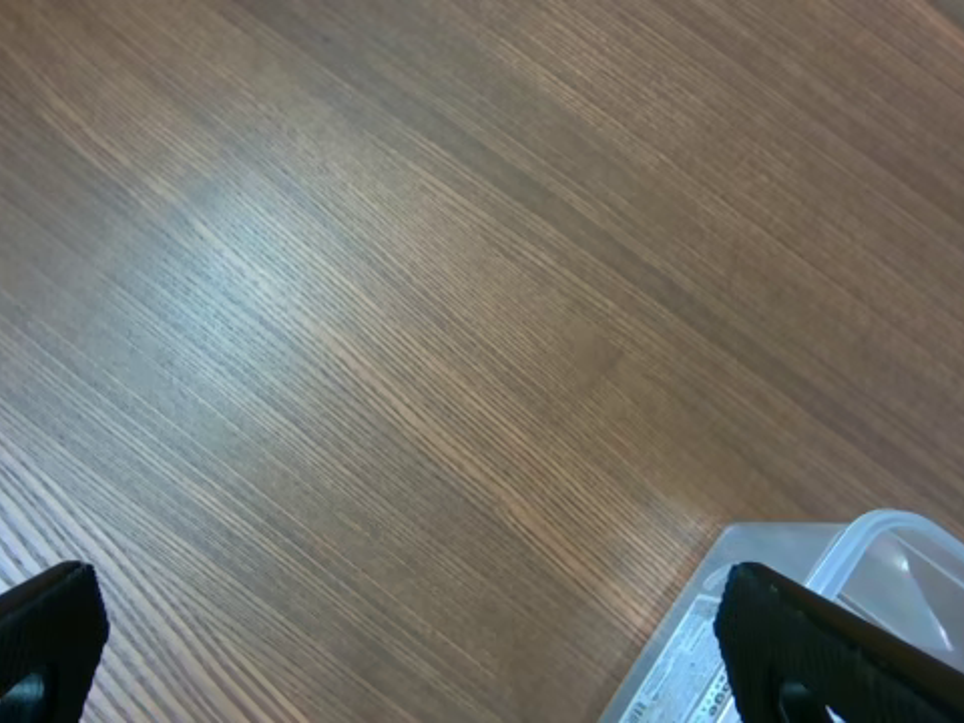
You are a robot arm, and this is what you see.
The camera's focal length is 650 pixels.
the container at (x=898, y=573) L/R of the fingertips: right
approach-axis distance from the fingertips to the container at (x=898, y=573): 17cm
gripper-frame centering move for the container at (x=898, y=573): right 23cm, down 16cm
